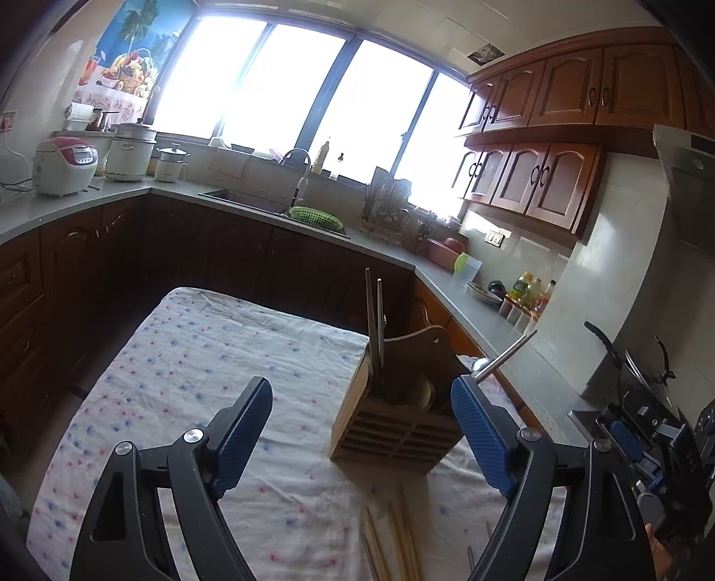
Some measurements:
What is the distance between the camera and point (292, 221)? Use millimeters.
roughly 1287 millimeters
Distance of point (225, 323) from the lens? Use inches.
roughly 18.1 inches
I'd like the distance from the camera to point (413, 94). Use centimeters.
roughly 157.3 centimeters
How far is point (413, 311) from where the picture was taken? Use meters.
roughly 1.335 meters
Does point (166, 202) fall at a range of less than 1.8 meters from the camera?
yes
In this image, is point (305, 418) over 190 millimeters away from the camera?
yes
